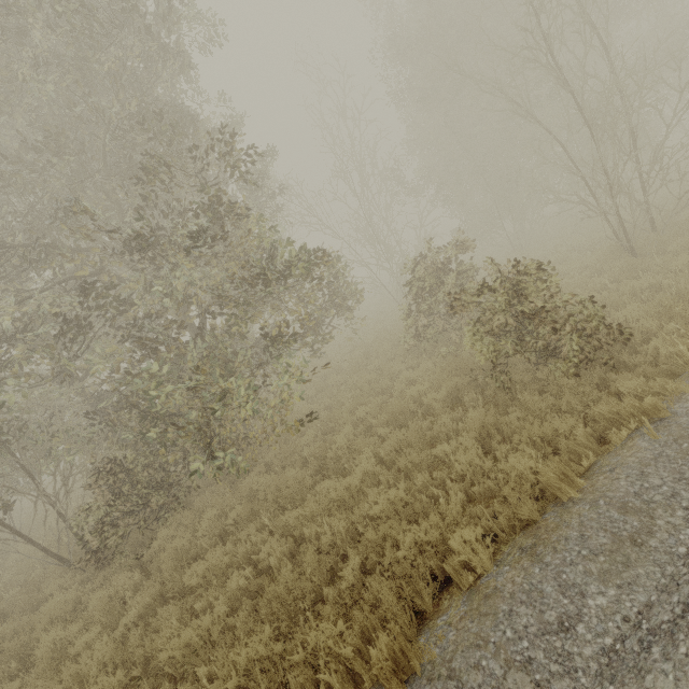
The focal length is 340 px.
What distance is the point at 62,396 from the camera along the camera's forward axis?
8.95 metres

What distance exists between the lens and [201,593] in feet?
19.6

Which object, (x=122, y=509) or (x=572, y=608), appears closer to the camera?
(x=572, y=608)

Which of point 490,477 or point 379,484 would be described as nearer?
point 490,477

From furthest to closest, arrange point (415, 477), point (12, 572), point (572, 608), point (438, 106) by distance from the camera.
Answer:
point (438, 106), point (12, 572), point (415, 477), point (572, 608)

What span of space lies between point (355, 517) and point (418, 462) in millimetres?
1427

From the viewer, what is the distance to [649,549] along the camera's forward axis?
290 cm

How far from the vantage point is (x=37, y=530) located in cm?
1395

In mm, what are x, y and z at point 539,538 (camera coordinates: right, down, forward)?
(2018, 2007, 3559)

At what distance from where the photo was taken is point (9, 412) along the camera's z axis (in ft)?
26.3

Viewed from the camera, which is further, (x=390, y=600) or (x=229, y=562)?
(x=229, y=562)

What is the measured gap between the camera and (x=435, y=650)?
3.07 meters

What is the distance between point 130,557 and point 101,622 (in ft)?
5.87

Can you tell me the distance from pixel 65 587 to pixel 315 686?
796cm

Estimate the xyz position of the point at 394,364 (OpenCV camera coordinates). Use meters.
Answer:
(1.72, 0.68, 11.83)

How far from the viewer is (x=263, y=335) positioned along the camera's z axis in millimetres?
7504

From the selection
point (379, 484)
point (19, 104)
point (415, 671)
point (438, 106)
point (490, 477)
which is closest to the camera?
point (415, 671)

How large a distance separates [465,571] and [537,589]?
0.89 metres

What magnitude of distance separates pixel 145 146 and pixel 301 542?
32.4 feet

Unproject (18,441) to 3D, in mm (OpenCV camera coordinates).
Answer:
(-7559, 2261, 7996)

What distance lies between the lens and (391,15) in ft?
63.7

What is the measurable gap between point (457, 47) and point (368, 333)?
14.3 m

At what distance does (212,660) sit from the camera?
13.7 ft
